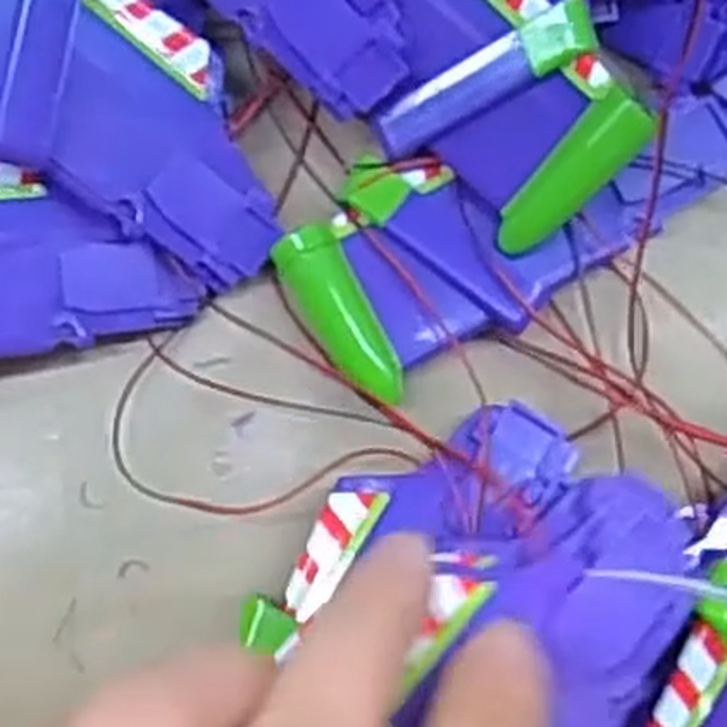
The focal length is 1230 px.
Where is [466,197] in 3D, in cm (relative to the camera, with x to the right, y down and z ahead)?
(2.0, -3.2, 23.8)

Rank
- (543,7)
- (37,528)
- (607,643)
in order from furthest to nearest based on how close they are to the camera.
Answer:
1. (37,528)
2. (543,7)
3. (607,643)

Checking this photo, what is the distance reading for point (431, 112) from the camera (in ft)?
0.763

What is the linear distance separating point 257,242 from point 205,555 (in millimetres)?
62

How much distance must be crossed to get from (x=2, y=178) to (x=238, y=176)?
44 mm

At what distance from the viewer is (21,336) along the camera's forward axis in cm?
23.2

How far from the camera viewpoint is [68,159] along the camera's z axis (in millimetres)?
220

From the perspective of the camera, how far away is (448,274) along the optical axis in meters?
0.237

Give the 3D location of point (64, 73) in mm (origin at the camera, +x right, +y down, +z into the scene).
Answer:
(-53, -52, 219)

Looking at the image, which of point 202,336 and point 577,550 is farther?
point 202,336

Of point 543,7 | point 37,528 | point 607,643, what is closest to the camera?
point 607,643

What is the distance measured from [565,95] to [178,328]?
8.8cm

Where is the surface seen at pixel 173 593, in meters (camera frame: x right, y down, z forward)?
(-0.037, 0.045, 0.242)

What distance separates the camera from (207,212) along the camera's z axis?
23.5 centimetres

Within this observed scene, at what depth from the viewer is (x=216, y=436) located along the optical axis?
0.805 feet

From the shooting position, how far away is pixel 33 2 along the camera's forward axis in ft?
0.707

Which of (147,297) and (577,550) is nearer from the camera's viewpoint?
(577,550)

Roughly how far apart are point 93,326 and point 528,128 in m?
0.091

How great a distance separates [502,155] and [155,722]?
0.126 metres

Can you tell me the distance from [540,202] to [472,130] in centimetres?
1.9

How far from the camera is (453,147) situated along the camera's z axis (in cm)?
23.6

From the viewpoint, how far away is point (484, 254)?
0.778 feet

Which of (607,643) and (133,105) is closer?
(607,643)
